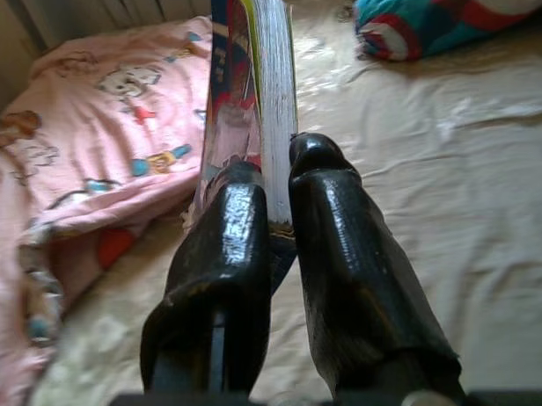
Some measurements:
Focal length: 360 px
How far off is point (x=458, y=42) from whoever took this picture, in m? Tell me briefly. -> Roughly 0.825 m from the viewpoint.
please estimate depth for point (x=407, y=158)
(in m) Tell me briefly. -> Roughly 0.637 m.
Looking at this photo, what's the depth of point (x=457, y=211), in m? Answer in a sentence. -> It's about 0.539 m away.
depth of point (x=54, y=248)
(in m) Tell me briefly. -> Estimated at 0.487 m.
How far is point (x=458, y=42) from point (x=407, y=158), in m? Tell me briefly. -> Best guess: 0.408 m.
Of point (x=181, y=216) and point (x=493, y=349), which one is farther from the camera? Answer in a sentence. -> Point (x=181, y=216) is further away.
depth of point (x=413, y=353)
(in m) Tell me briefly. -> Looks like 0.067 m.
